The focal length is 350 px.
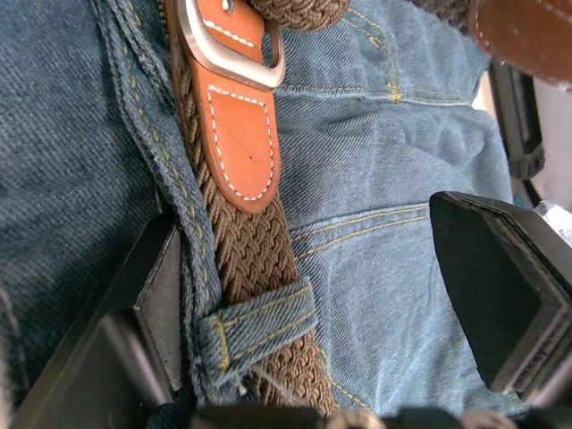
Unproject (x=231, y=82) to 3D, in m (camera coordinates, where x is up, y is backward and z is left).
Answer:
(0.034, -0.093, 0.014)

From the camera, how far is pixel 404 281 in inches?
6.83

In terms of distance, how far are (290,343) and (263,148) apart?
55 mm

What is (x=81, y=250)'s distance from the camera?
0.079m

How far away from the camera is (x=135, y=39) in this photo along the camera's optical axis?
0.274 ft

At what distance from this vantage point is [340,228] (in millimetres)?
138

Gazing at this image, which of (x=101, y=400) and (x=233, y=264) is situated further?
(x=233, y=264)

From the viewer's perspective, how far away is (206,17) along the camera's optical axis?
3.38 inches

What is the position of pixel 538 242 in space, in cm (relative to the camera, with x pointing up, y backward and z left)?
(-0.6, -6.6, -4.8)

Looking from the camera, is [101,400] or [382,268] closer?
[101,400]

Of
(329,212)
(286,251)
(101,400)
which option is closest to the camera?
(101,400)

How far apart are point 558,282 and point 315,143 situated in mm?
91

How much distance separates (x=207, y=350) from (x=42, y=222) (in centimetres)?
4.5

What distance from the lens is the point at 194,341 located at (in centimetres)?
8.0

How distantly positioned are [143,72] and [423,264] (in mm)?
161

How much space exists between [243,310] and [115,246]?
34 millimetres

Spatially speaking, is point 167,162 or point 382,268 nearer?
point 167,162

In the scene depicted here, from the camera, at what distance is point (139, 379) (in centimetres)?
6.6

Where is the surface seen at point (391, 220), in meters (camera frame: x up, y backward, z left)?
(-0.004, -0.168, -0.050)

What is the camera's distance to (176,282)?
0.077 metres

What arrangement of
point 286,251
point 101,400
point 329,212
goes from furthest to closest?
1. point 329,212
2. point 286,251
3. point 101,400

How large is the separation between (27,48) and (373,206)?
129mm

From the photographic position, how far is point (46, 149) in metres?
0.075
